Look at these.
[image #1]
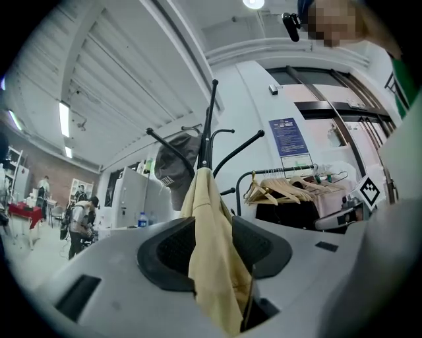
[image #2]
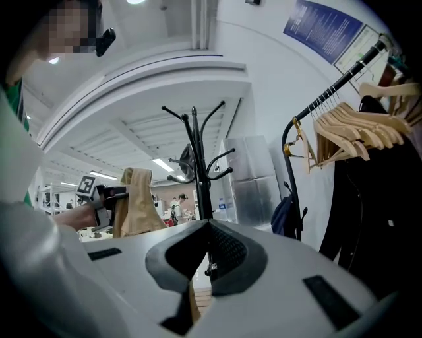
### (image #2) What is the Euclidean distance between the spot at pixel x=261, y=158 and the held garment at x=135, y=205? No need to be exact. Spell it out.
seven hundred fifty-four millimetres

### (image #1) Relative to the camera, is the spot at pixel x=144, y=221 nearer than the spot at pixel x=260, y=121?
yes

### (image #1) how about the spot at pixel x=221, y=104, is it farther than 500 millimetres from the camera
yes

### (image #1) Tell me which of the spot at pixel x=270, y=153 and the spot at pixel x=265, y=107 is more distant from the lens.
the spot at pixel x=265, y=107

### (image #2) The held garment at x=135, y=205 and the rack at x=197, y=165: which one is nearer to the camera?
the held garment

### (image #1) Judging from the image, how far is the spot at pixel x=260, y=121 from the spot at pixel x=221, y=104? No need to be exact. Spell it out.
six hundred twenty-six millimetres

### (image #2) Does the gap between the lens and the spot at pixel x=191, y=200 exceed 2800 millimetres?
yes

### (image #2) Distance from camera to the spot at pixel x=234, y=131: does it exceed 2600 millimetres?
no

